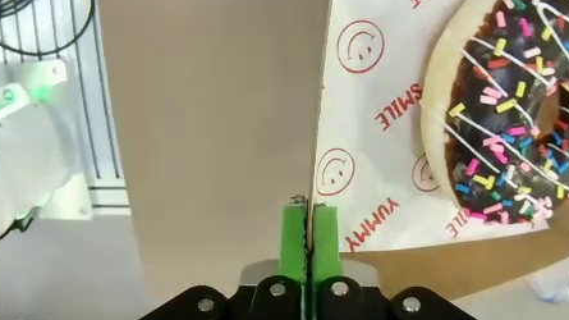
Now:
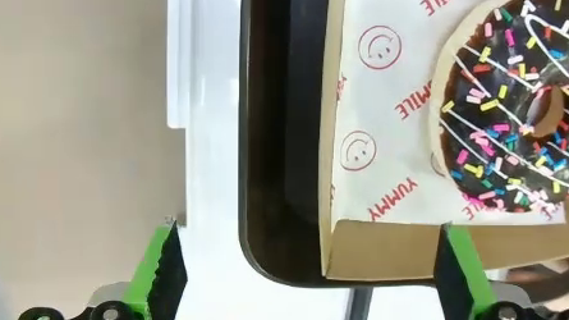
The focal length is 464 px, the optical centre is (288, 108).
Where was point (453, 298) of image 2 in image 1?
on the gripper
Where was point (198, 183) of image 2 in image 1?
hidden
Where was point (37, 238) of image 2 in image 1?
[186, 125]
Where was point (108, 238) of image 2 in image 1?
[274, 108]
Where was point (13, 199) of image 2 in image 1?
[158, 80]
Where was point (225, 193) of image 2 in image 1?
hidden
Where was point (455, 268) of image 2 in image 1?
on the gripper
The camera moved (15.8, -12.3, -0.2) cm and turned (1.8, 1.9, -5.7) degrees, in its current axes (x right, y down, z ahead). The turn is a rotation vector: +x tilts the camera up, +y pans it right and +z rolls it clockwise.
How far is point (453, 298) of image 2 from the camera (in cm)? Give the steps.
In image 1: it moves with the camera, so can't triangulate
Depth ≈ 11.2 cm
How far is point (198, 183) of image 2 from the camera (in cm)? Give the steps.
In image 1: hidden, so can't triangulate
Depth ≈ 41.6 cm
